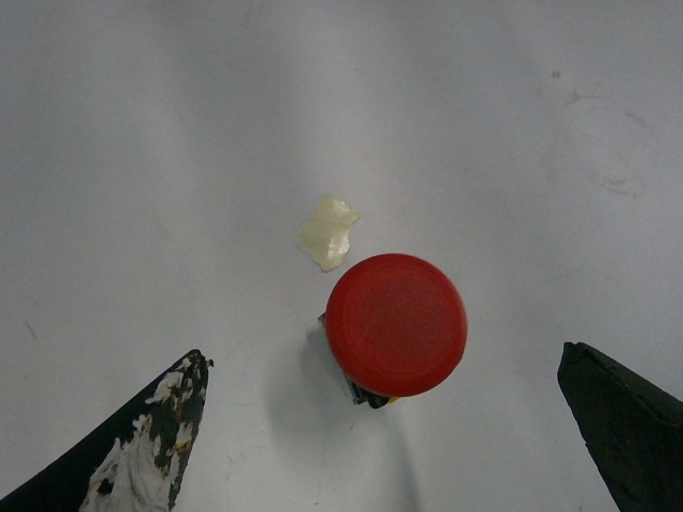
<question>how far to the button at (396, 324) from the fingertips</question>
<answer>1.2 cm</answer>
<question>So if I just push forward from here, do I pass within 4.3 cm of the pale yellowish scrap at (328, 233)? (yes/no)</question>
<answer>Yes</answer>
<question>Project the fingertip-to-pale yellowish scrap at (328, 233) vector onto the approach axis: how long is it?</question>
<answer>9.9 cm</answer>
